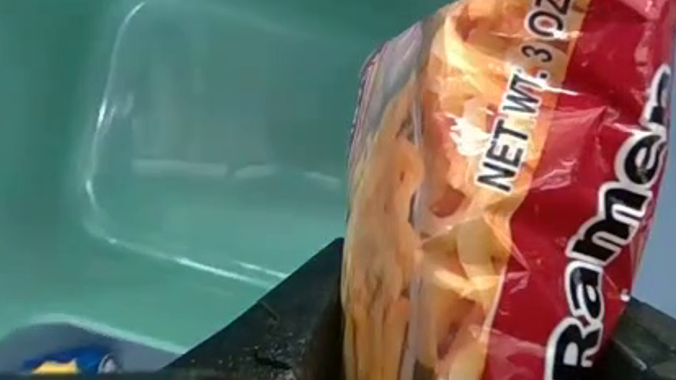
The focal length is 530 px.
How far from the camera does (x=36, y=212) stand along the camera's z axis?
0.216 meters

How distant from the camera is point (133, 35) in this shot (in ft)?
0.782

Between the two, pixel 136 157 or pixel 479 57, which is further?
pixel 136 157

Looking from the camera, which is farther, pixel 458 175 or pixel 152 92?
pixel 152 92

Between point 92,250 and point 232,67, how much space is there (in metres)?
0.095

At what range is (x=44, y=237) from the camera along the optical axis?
0.217 metres

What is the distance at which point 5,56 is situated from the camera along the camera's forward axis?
0.611 feet

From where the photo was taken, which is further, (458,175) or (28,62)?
(28,62)

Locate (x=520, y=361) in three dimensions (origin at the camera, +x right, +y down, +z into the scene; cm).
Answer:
(2.1, 1.9, 6.0)

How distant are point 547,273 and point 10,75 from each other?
0.635 feet

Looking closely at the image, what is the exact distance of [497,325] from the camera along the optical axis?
6.0cm

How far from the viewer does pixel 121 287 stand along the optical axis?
0.733 feet

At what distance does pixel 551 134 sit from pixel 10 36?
0.184 metres

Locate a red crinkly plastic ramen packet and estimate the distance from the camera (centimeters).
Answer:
[503, 225], 6.3 centimeters

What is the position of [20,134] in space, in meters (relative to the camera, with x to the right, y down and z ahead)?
(-0.115, -0.020, 0.206)

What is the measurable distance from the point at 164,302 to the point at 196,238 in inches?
1.48

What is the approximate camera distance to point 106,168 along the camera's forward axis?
0.777 feet

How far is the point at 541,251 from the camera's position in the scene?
0.204 ft
